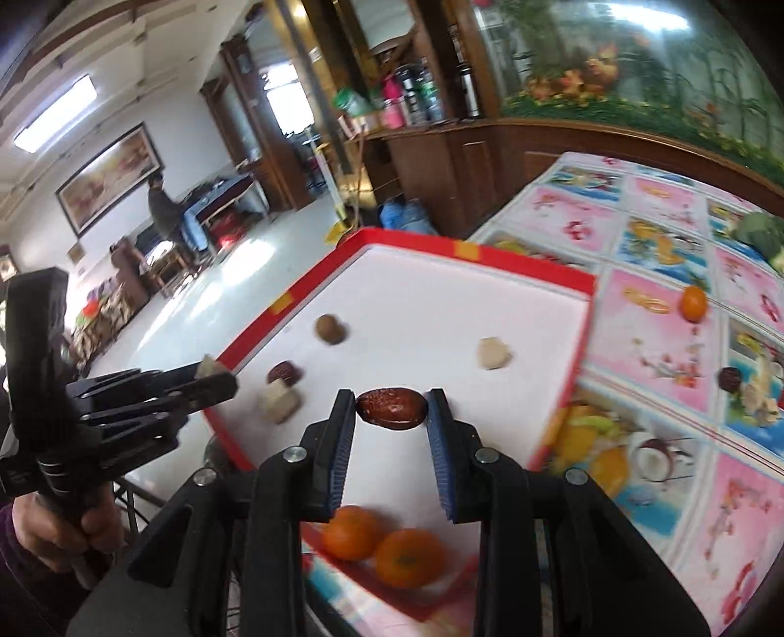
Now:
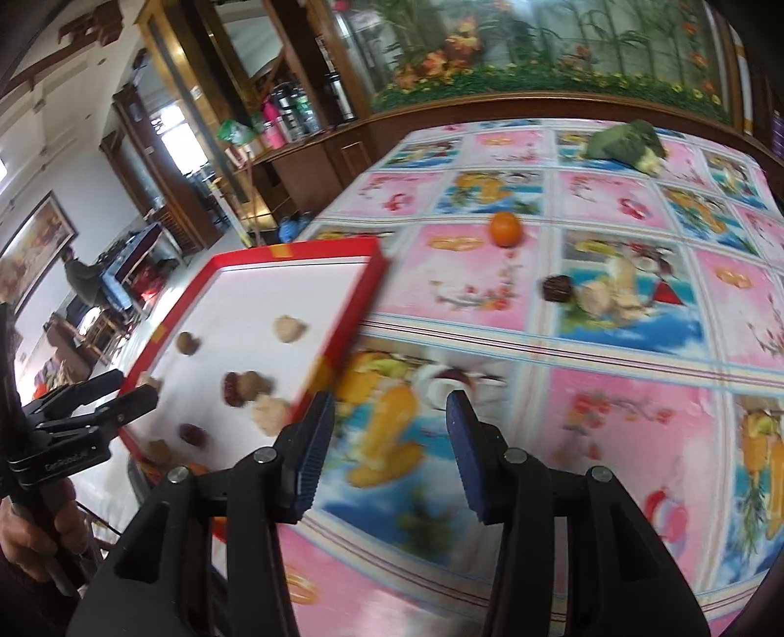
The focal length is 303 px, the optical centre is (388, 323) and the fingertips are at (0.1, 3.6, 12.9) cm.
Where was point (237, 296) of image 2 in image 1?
[399, 286]
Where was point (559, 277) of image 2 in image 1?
[734, 369]
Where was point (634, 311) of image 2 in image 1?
[773, 416]
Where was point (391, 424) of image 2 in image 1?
[607, 489]
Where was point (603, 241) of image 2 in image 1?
[754, 338]
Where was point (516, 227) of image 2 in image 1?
[704, 305]
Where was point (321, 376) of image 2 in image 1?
[555, 429]
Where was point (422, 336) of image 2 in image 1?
[632, 399]
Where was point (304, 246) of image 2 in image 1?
[497, 254]
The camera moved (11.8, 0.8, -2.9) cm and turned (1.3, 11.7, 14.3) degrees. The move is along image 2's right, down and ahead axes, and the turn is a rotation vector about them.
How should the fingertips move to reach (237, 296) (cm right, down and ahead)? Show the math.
In image 1: (399, 286)
Lens distortion: too large to triangulate
Depth by eye ≈ 31.9 cm
Right of the camera ≈ -17.5 cm
Down from the camera ≈ -3.1 cm
From the fingertips = (right, down, depth) - fingertips = (-17.5, -3.1, 31.9) - (0.1, 3.6, 12.9) = (-17.6, -6.7, 19.0) cm
Between the fingers? no
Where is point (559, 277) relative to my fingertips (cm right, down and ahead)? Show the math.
In image 1: (734, 369)
Lens distortion: too large to triangulate
Depth by eye ≈ 18.7 cm
Right of the camera ≈ 12.0 cm
Down from the camera ≈ -3.2 cm
From the fingertips = (right, down, depth) - fingertips = (12.0, -3.2, 18.7) - (0.1, 3.6, 12.9) = (11.9, -6.8, 5.8) cm
Between the fingers? no
